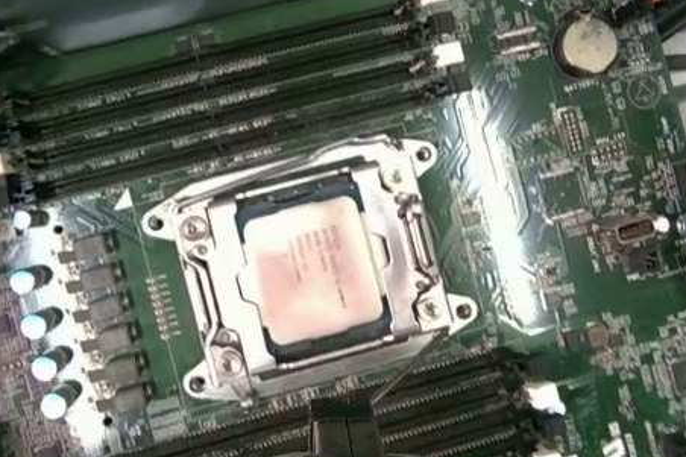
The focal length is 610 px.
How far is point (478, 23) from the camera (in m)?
0.213
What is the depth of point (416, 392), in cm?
20.5
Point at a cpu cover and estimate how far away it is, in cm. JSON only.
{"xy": [407, 249], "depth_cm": 20.3}
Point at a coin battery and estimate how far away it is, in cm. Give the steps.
Position in the image: (583, 46)
Edges: (551, 43), (618, 43)
Apparent size = 618 - 551 = 67 px
Real size ≈ 2.3 cm
Distance from the camera = focal length · real size / apparent size = 610 · 2.3 / 67 = 20.9 cm
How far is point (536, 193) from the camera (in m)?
0.213
